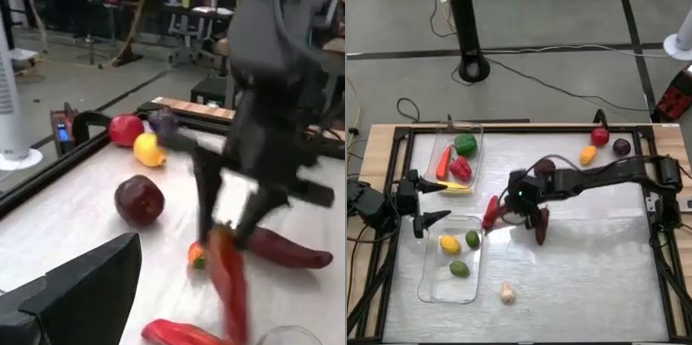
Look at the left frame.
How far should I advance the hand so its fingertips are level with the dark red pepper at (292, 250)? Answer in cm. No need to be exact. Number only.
28

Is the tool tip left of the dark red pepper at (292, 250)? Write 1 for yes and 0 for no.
1

